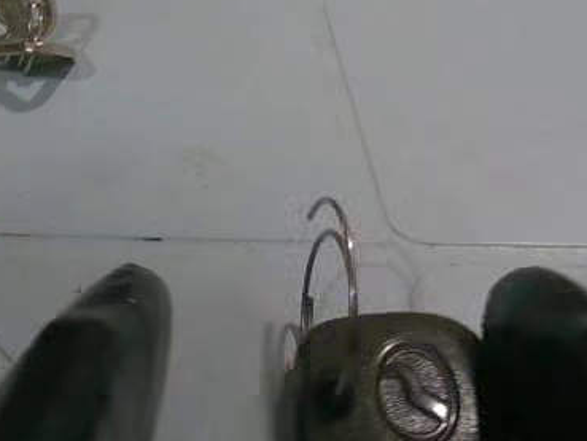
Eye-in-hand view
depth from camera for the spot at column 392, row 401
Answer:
The camera is 88 millimeters from the spot at column 392, row 401.
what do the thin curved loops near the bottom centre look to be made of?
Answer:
They look like they're made of metal wire.
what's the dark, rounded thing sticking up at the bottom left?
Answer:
a gripper finger
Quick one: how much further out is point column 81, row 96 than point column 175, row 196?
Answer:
Roughly 23 millimeters.
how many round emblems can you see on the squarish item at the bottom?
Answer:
just one
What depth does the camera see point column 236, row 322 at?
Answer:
I'd estimate 114 millimeters.
